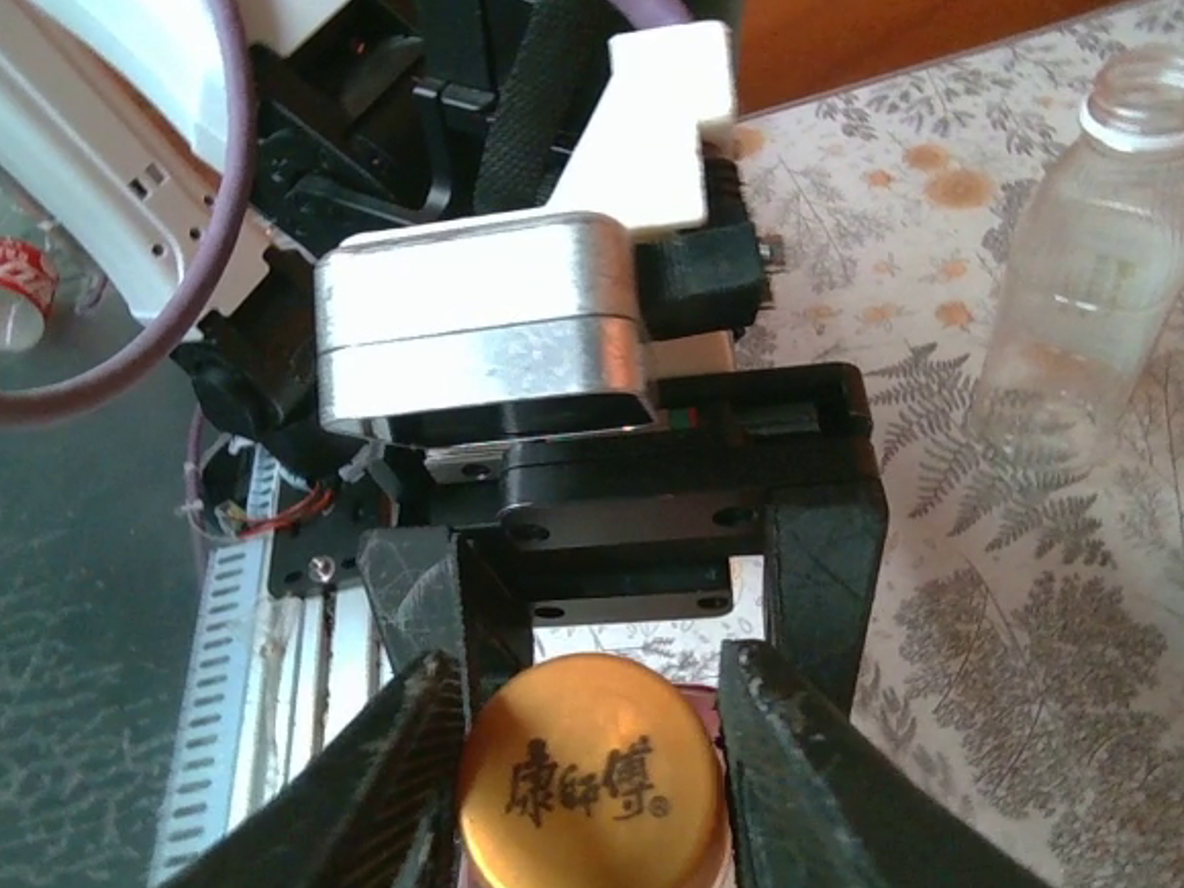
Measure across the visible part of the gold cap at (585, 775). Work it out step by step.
Physical span ≈ 2.8 cm
Edge pixels: (460, 775), (721, 775)
Span in the image = 721 - 460 = 261 px
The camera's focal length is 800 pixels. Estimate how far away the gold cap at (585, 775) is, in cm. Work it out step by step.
Distance = focal length * physical span / span in the image = 800 * 2.8 / 261 = 8.6 cm
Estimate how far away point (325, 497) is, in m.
0.475
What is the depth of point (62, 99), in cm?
30.5
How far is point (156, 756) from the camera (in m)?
0.412
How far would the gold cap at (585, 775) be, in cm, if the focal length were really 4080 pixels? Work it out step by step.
Distance = focal length * physical span / span in the image = 4080 * 2.8 / 261 = 43.8 cm
